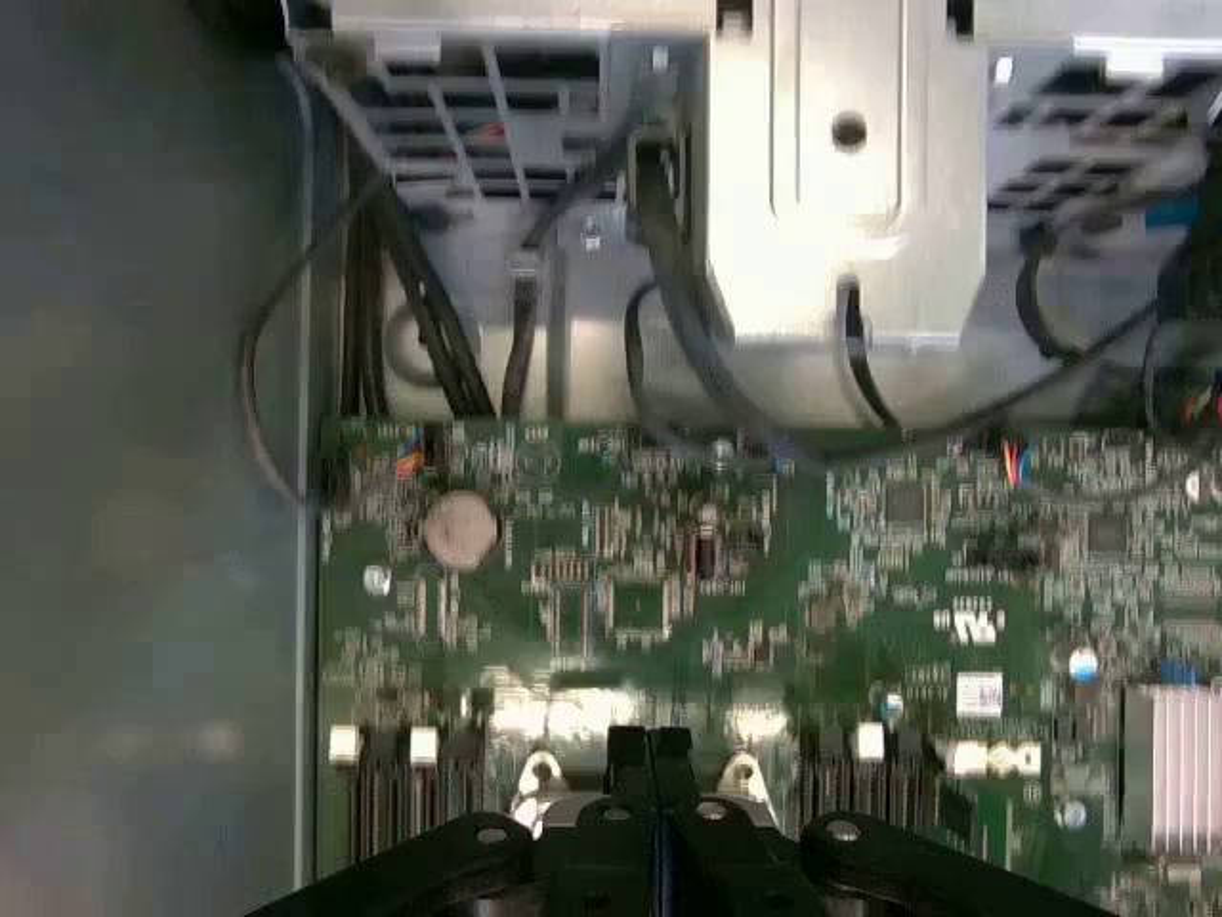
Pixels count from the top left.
the coin battery near [457, 526] - width (meters): 0.020
